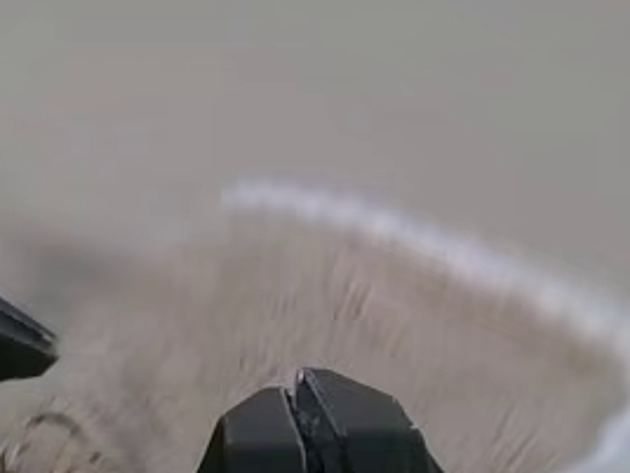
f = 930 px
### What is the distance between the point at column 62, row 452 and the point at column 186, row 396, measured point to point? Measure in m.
Roughly 0.024 m.

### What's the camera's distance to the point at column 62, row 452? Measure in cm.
The camera is 14.3 cm from the point at column 62, row 452.

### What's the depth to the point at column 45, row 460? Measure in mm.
About 142 mm.

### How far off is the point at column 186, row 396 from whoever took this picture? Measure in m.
The point at column 186, row 396 sits about 0.157 m away.

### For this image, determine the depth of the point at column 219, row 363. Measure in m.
The point at column 219, row 363 sits about 0.162 m away.

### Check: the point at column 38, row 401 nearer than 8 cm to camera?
No.

